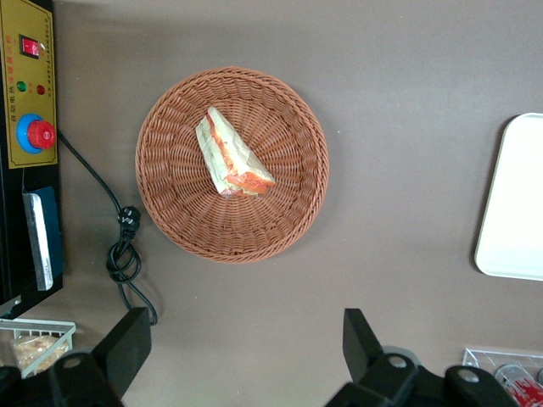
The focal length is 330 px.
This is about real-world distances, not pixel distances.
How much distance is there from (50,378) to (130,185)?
51.3 centimetres

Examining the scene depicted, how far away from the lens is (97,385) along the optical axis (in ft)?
0.297

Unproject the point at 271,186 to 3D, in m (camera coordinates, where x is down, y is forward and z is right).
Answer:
(-0.034, 0.537, -0.004)

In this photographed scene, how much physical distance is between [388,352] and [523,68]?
0.518 m

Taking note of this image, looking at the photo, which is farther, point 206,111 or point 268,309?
point 268,309

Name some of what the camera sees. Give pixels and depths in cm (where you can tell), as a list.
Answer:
- looped black cable (125,247)
- red button (41,90): 49.7 cm
- sandwich (230,156): 43.6 cm
- round reddish-brown basket (170,213): 53.8 cm
- cream tray (517,204): 53.0 cm

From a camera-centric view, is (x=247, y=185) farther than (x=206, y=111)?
No

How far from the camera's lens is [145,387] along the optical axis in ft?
2.138

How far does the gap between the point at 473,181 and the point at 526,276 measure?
0.625 feet

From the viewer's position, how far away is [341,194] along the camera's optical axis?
0.551 m

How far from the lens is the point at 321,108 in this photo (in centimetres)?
52.5

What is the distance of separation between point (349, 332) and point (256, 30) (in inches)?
19.66

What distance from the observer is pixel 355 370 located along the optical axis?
0.124 metres

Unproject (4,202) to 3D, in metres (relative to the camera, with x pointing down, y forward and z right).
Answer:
(-0.008, 0.453, -0.372)

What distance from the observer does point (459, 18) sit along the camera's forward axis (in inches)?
19.21

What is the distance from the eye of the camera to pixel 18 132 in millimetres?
460

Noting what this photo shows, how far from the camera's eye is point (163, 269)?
598 mm
